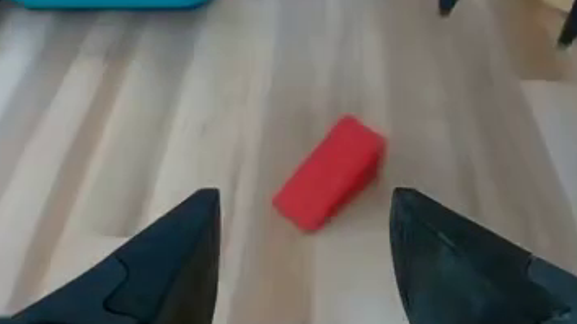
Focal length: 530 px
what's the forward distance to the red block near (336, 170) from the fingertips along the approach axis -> About 16.1 centimeters.
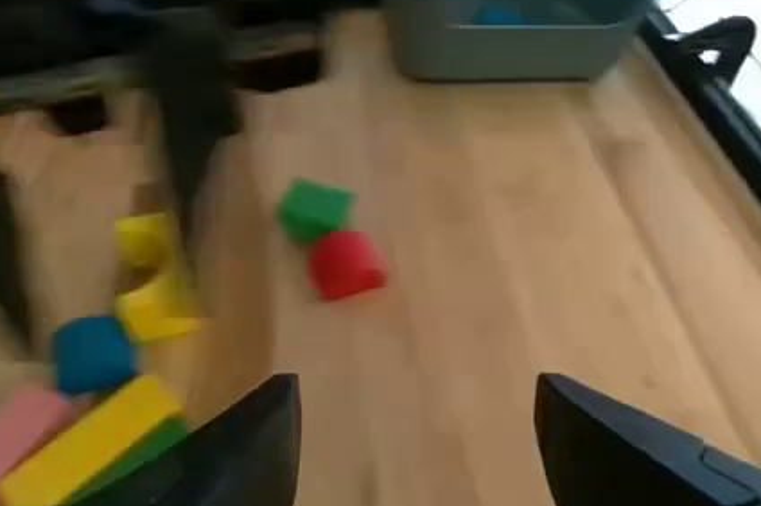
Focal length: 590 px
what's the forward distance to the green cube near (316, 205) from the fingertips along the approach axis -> About 23.3 centimeters.
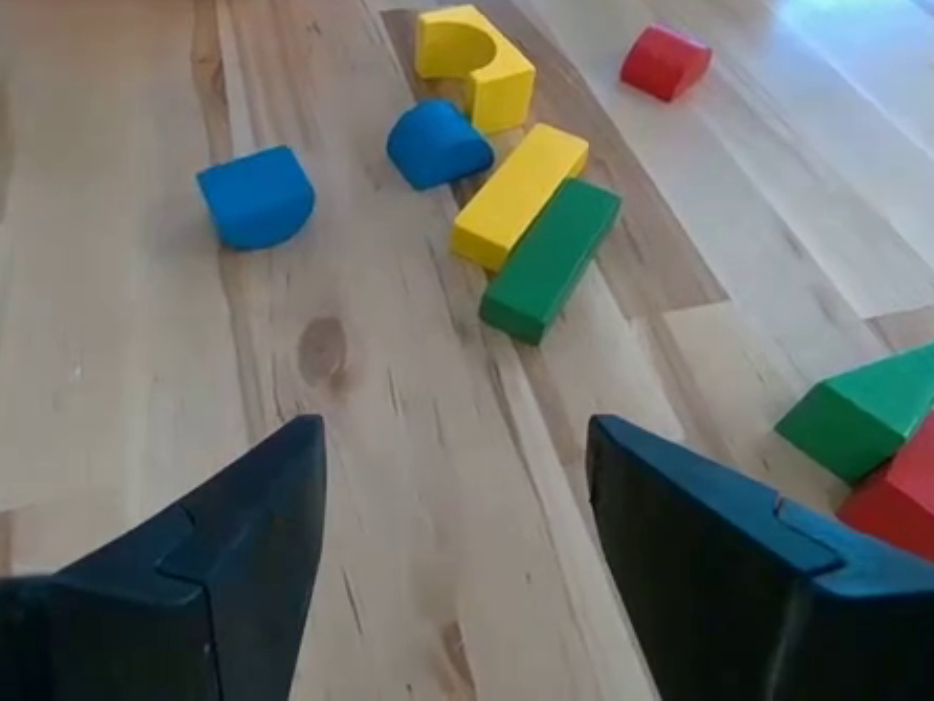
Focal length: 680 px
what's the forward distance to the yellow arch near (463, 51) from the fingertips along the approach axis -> About 25.1 centimeters.
